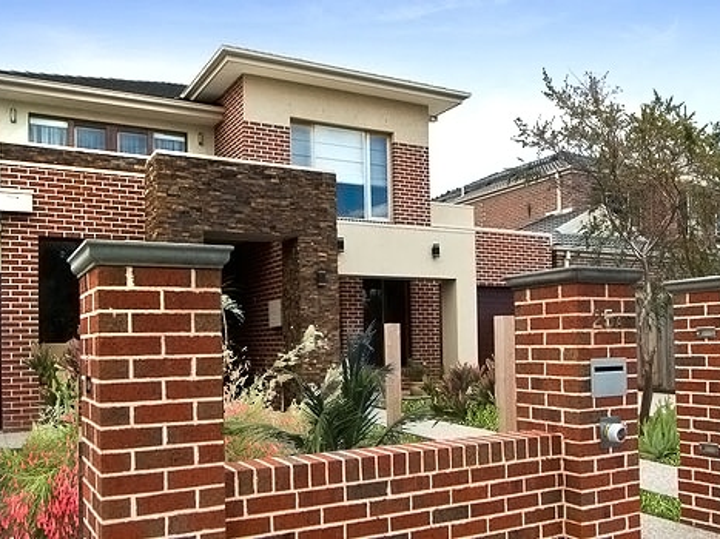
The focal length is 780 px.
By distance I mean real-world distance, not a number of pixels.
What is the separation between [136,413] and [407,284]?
12.6 m

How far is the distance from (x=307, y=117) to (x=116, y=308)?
11.7m

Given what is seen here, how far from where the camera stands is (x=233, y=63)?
42.5 ft

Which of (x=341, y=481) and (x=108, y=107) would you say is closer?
(x=341, y=481)

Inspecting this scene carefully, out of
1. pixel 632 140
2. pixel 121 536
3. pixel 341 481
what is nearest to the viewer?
pixel 121 536

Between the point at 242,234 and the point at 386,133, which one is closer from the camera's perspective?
the point at 242,234

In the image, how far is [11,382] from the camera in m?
10.4

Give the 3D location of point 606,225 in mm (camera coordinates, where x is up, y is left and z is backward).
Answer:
(569, -3171, -10316)

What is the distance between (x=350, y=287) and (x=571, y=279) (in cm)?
1029

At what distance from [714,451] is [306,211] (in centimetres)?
733

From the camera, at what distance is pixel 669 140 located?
9.60 meters

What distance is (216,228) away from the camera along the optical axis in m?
10.8

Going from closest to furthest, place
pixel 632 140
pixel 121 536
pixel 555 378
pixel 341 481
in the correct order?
pixel 121 536 < pixel 341 481 < pixel 555 378 < pixel 632 140

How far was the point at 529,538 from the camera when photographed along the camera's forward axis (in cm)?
399

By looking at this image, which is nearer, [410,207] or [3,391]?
[3,391]

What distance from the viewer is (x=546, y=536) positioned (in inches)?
159

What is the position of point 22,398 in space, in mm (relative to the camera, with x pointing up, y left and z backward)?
(-1764, 4635, -10462)

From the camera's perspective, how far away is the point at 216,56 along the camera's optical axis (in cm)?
1302

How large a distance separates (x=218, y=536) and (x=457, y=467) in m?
1.28

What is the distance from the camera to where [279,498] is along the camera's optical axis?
3.20m

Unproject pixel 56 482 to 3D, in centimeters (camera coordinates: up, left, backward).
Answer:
(-114, 163, -409)

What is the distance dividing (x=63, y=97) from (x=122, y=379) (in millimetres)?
11507

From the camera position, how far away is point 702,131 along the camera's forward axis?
384 inches
